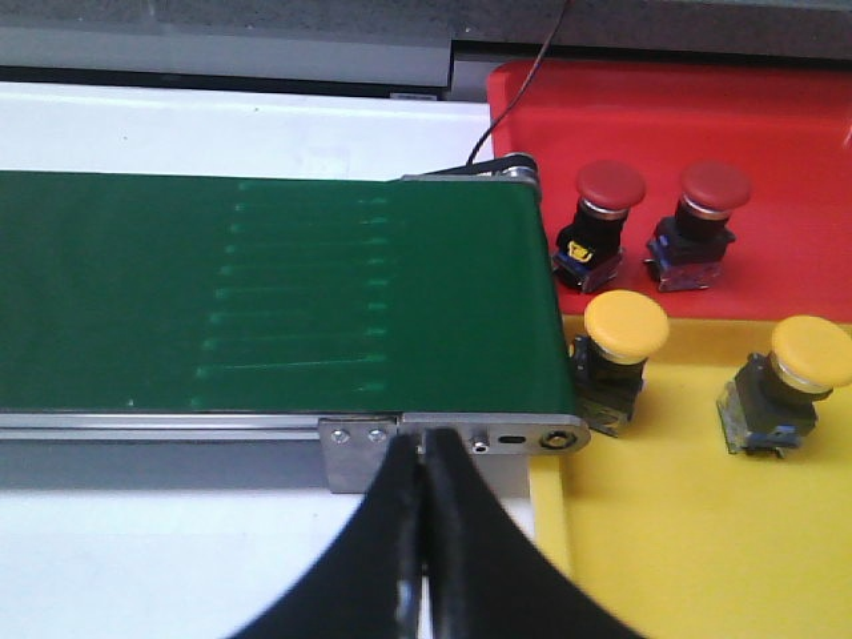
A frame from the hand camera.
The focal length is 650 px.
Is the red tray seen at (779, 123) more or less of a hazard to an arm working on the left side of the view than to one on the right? Less
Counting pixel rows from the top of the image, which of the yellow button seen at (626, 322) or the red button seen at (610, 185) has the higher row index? The yellow button
